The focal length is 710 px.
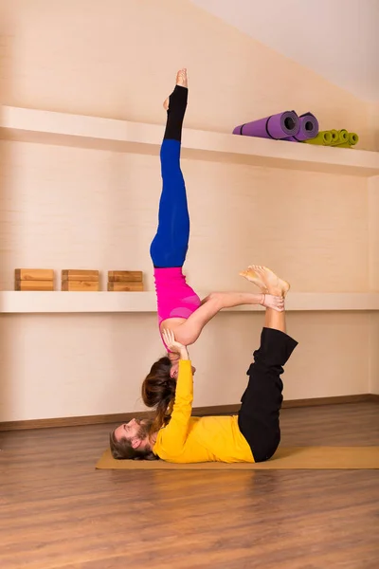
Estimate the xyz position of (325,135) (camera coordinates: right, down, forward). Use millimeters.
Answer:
(1051, -1153, 5523)

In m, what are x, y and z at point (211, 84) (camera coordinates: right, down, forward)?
(0.17, -1.53, 5.48)

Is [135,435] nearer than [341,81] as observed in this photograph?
Yes

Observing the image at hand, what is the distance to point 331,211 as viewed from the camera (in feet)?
19.7

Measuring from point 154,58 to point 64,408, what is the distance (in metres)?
2.60

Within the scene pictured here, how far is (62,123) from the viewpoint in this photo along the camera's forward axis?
178 inches

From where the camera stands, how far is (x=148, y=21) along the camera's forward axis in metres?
5.23

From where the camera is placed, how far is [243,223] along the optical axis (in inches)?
220

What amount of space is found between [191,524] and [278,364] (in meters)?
1.17

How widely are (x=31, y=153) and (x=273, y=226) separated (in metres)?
2.01

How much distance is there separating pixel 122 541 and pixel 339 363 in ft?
12.8

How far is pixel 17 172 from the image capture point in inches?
188

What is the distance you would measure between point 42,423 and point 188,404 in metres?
1.67

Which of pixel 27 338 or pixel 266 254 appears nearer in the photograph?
pixel 27 338

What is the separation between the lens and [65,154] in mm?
4918

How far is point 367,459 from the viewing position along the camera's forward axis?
3.71 m

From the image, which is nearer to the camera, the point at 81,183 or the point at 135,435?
the point at 135,435

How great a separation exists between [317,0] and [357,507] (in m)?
3.65

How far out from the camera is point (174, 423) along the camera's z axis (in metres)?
3.46

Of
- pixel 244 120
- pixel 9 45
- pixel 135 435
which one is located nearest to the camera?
pixel 135 435

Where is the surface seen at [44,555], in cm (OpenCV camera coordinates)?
(-47, 88, 233)

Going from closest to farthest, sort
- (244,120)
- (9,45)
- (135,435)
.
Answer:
(135,435) < (9,45) < (244,120)

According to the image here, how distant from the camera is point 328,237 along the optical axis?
6.00 m
